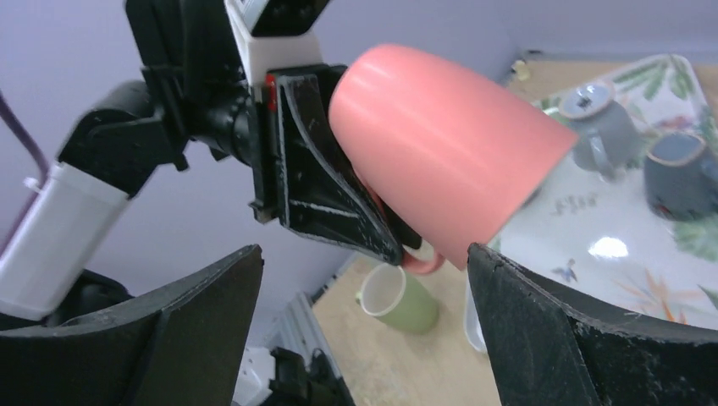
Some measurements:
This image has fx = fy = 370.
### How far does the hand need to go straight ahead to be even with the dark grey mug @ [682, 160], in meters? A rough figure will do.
0.20 m ahead.

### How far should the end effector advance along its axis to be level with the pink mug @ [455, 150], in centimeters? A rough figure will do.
Roughly 5 cm.

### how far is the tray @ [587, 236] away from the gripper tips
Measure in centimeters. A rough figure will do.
roughly 43 cm

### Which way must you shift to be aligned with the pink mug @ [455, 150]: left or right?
For the pink mug @ [455, 150], it's right.

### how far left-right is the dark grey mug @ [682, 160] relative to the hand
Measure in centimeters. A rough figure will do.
Probably 31 cm to the right.

